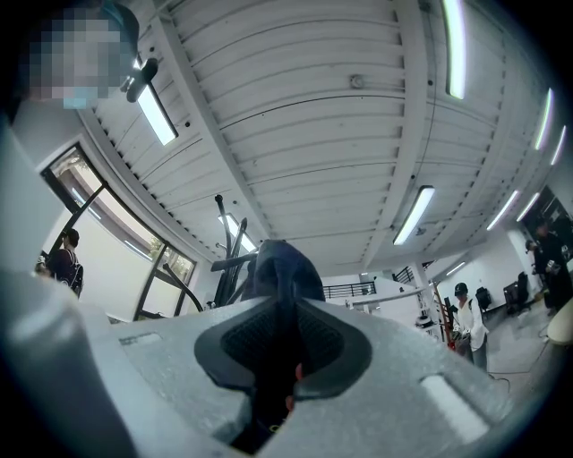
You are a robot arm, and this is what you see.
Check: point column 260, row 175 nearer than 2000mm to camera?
Yes.
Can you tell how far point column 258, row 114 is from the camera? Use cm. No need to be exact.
Roughly 99cm.
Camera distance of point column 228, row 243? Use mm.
I'd say 373mm.
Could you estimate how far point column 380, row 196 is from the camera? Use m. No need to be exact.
I'd estimate 1.61m.
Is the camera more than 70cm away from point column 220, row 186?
Yes.
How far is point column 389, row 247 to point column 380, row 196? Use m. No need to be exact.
I get 1.53m.
